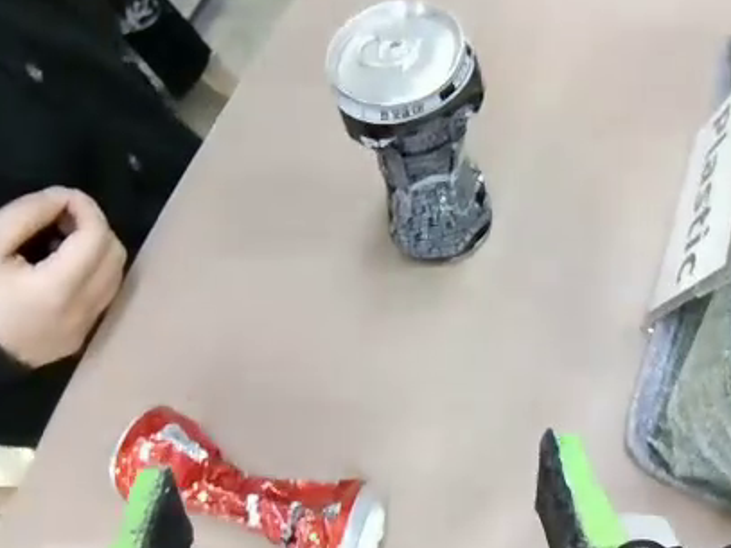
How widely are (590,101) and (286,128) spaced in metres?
0.187

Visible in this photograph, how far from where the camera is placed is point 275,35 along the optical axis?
0.451m

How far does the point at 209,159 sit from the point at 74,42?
0.121 meters

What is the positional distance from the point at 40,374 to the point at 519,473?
293mm

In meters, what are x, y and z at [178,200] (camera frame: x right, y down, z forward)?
(-0.119, -0.048, 0.405)

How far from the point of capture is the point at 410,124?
235 millimetres

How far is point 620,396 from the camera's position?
0.920ft

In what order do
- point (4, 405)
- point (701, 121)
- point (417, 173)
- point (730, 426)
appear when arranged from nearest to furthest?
point (730, 426)
point (417, 173)
point (701, 121)
point (4, 405)

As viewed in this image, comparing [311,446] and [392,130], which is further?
[311,446]

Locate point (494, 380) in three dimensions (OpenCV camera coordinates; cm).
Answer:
(6.1, 4.9, 30.1)

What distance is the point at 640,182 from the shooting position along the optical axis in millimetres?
324

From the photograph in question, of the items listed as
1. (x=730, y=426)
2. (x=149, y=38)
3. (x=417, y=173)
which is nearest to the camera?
(x=730, y=426)

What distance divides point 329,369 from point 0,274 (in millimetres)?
184

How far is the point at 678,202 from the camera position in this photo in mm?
314

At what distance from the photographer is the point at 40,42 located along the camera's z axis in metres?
0.354

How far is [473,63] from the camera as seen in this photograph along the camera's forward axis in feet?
0.767

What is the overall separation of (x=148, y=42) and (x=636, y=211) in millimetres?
1149

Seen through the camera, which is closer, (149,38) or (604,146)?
(604,146)

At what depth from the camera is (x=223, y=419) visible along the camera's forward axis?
1.080 ft

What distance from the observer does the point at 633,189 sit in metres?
0.323

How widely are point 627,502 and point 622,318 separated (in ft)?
0.284

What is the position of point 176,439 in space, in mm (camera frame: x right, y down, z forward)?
(-85, 75, 280)

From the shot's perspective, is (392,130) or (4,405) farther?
(4,405)
